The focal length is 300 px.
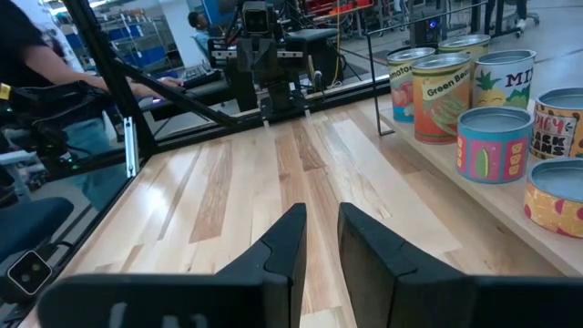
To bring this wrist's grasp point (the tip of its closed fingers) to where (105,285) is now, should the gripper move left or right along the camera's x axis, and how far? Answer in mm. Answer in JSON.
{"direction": "left", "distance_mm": 33}

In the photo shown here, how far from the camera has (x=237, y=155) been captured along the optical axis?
2.063ft

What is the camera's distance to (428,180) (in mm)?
401

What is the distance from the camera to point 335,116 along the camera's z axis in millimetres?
703

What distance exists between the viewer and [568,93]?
0.311m

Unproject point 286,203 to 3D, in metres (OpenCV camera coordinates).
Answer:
(-0.013, 0.053, 0.430)

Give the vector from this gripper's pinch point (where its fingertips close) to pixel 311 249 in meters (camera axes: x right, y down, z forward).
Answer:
(0.007, 0.075, 0.230)

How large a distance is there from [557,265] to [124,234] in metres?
0.515

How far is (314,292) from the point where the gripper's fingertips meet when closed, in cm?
20.6

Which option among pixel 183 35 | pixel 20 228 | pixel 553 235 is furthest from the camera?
pixel 183 35

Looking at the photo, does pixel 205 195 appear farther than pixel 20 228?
No

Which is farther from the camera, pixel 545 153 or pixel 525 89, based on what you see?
pixel 525 89

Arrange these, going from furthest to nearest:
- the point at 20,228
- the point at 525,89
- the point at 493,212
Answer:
1. the point at 20,228
2. the point at 525,89
3. the point at 493,212

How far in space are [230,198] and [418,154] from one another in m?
0.304

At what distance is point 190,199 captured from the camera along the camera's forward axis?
1.653 ft

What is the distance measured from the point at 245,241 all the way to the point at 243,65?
12.88 inches

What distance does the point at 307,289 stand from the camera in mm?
292

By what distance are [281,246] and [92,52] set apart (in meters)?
0.724

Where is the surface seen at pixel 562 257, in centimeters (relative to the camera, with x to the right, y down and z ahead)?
(19.3, 6.5, 21.4)

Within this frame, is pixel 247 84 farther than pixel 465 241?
Yes

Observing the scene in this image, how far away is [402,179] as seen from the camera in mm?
416

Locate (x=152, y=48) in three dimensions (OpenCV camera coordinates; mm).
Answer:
(-1684, -1394, 3495)

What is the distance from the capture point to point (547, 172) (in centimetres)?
24.9

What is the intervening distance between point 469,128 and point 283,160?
329 millimetres

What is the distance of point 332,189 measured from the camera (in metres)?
0.437

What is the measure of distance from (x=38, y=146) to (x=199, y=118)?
0.364 metres

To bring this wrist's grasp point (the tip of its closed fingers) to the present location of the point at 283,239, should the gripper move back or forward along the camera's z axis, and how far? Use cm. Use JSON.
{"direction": "back", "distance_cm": 3.3}
